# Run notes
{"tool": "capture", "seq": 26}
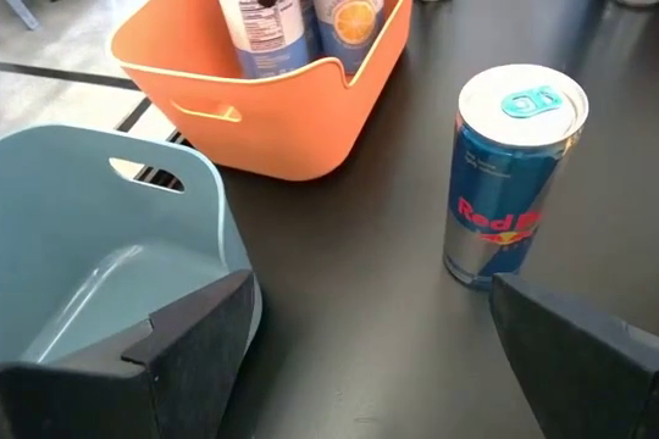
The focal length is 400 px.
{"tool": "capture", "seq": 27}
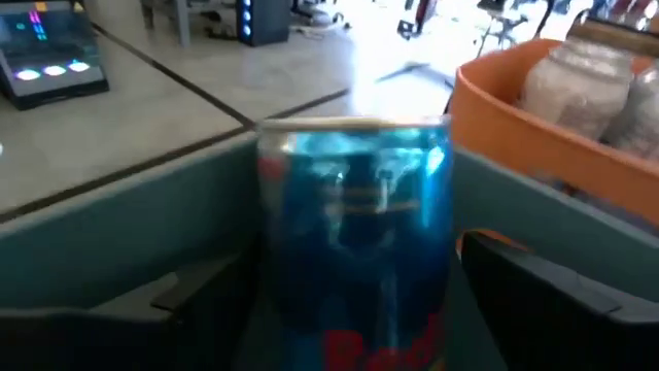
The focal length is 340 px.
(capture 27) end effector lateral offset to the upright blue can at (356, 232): 0.4 cm left
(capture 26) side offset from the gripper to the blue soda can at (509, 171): 6.3 cm right
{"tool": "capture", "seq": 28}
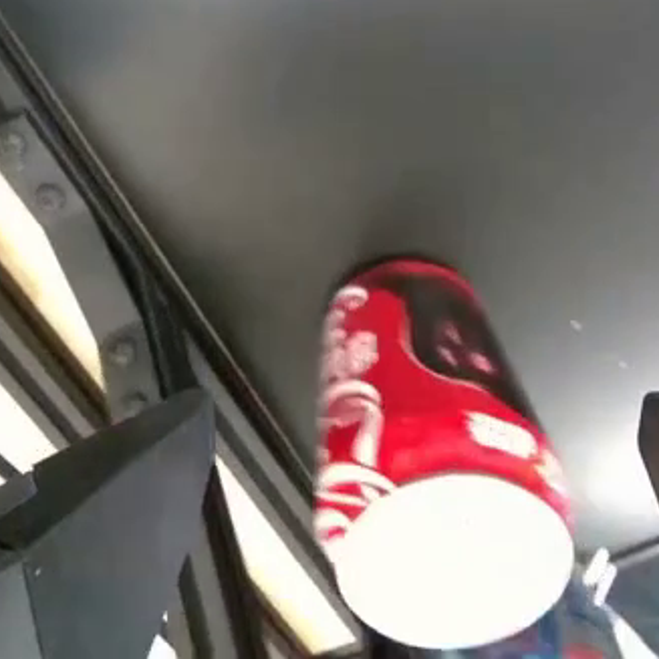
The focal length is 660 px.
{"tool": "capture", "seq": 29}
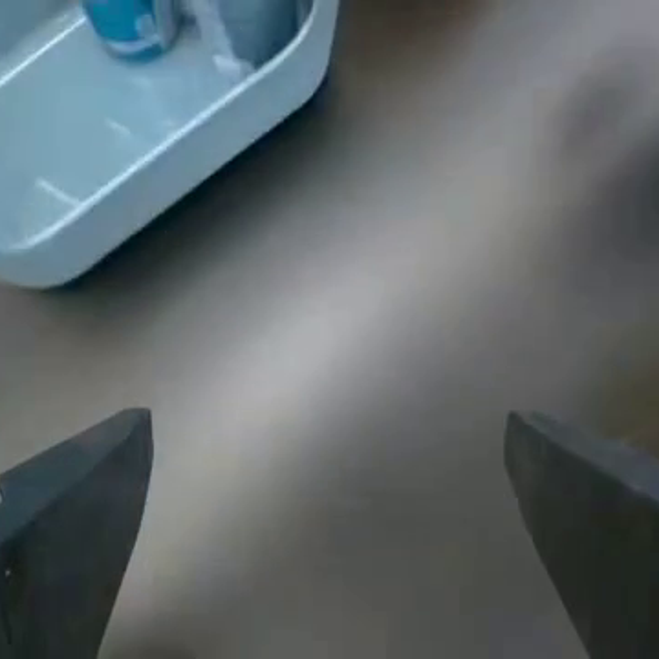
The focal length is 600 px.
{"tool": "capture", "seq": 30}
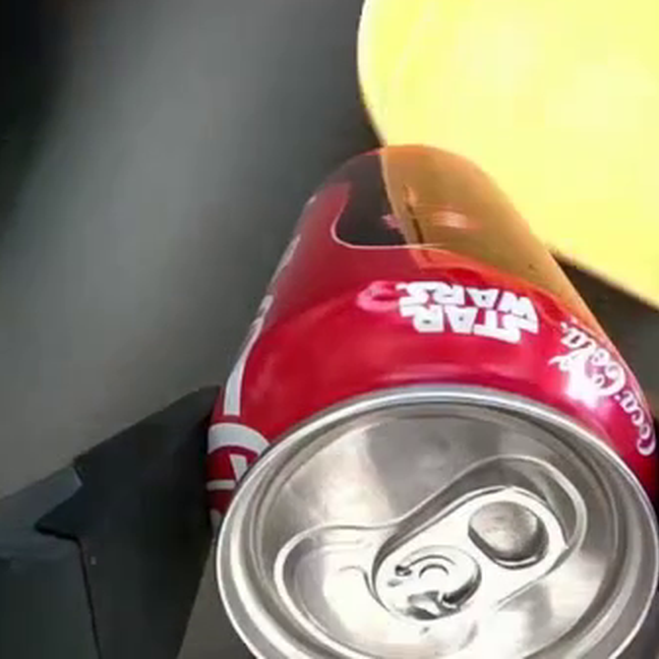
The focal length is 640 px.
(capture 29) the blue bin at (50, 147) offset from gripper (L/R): 15.0 cm left
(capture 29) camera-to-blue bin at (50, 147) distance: 36.5 cm
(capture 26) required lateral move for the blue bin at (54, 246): Left
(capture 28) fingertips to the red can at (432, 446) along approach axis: 4.3 cm
